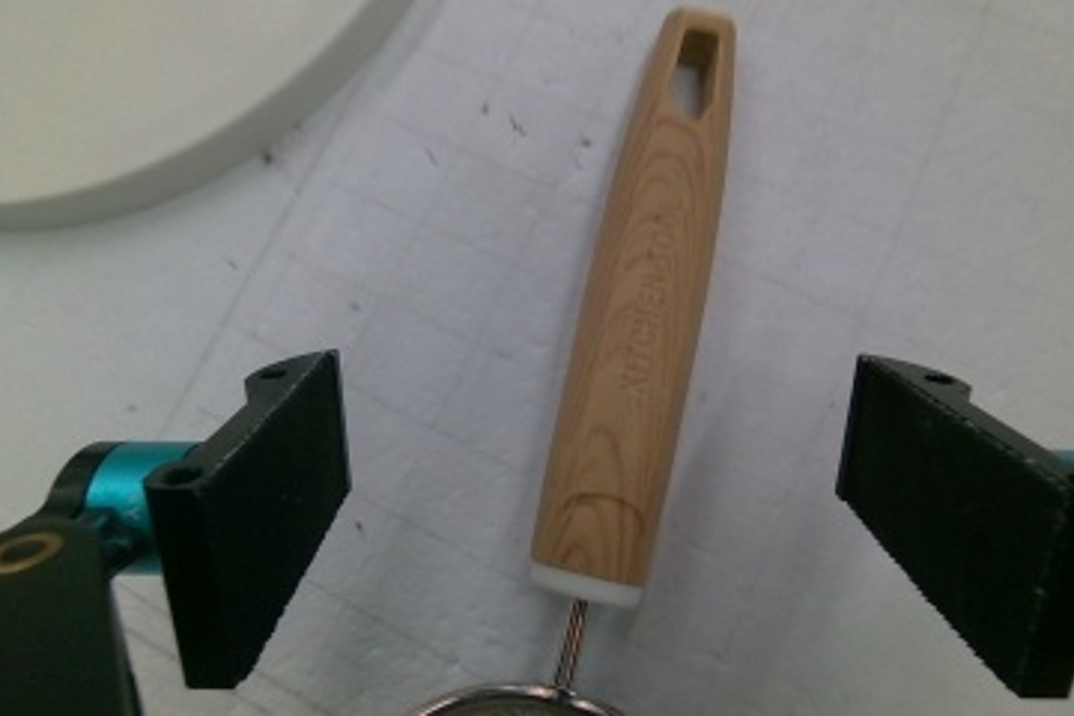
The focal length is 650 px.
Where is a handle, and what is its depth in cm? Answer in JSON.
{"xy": [616, 434], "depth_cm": 11.5}
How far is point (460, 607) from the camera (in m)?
0.13
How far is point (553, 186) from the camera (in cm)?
14.6
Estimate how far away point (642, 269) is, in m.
0.12
